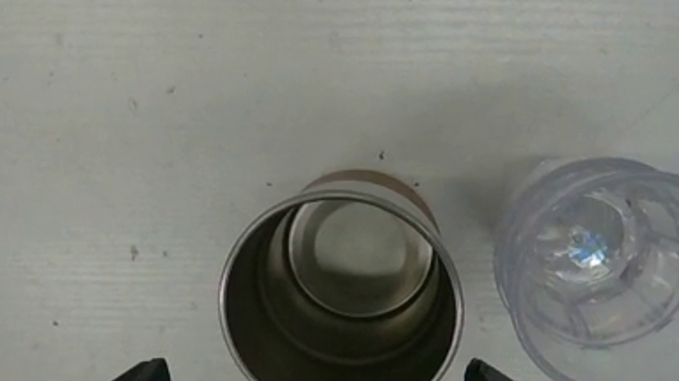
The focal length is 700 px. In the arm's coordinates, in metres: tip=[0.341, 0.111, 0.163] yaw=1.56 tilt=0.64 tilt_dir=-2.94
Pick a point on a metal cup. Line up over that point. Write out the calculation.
Metal cup: at (341, 284)
Where the gripper would land: (370, 216)
Gap right in the image ≈ -0.013 m
Gap up in the image ≈ -0.030 m
Image right, in the arm's axes = (cos(yaw), sin(yaw)) = (cos(1.56), sin(1.56)) = (0.011, 1.000)
Image up, in the arm's axes = (-sin(yaw), cos(yaw)) = (-1.000, 0.011)
Move = gap right × image right + gap up × image up = -0.013 × (0.011, 1.000) + (-0.030) × (-1.000, 0.011) = (0.030, -0.013) m
Target = tip + move = (0.341, 0.111) + (0.030, -0.013) = (0.371, 0.098) m
Distance to move = √(0.030² + (-0.013)²) = 0.033 m
Lined up already (within 0.02 m)? 0.033 ≥ 0.02, so no
